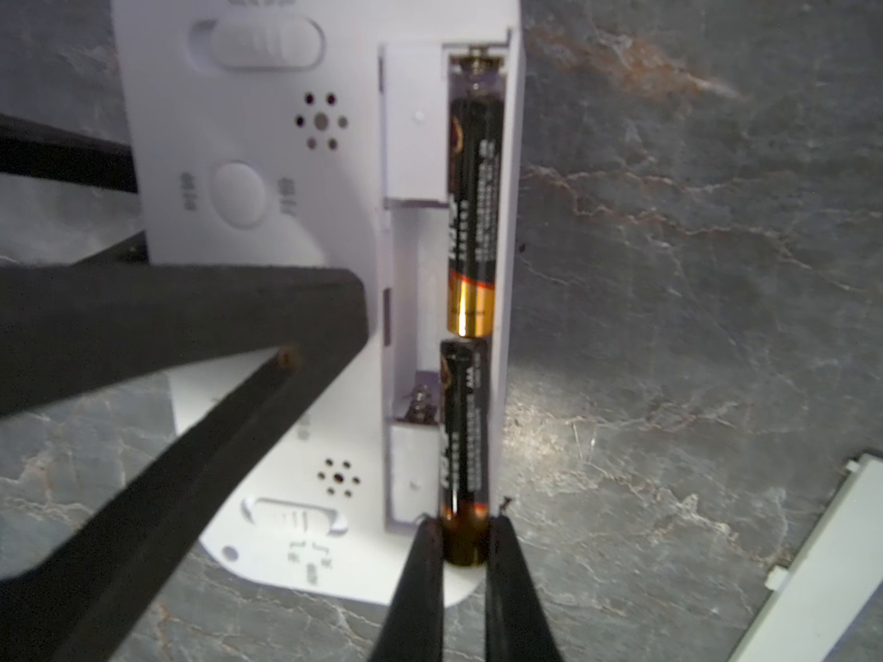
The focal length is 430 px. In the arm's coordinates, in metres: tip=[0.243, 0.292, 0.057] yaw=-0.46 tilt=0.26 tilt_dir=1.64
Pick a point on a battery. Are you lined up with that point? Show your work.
Battery: at (477, 82)
Spot straight below the gripper: (460, 546)
Error right in the image ≈ 0.003 m
Error up in the image ≈ 0.089 m
Image right, in the arm's axes = (cos(yaw), sin(yaw)) = (cos(-0.46), sin(-0.46)) = (0.896, -0.444)
Image up, in the arm's axes = (-sin(yaw), cos(yaw)) = (0.444, 0.896)
Move = error right × image right + error up × image up = 0.003 × (0.896, -0.444) + 0.089 × (0.444, 0.896) = (0.042, 0.078) m
New position = tip + move = (0.243, 0.292) + (0.042, 0.078) = (0.285, 0.370) m
Distance to move = √(0.042² + 0.078²) = 0.089 m
Lined up (within 0.02 m)? 0.089 ≥ 0.02, so no
